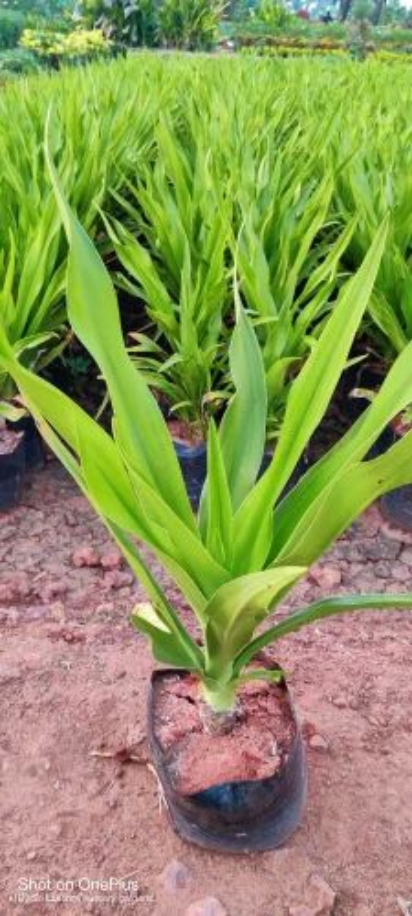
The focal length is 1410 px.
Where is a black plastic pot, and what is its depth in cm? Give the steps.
Pixel: (235, 799)
Endpoints: (154, 764), (299, 823)
Apparent span = √((299 − 154)² + (823 − 764)²) = 157 px
Actual span ≈ 15.5 cm
Depth = focal length × actual span ÷ apparent span = 1410 × 15.5 ÷ 157 = 139.2 cm
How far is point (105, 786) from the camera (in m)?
1.505
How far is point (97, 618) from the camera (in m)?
1.871
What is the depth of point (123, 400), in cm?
138.4
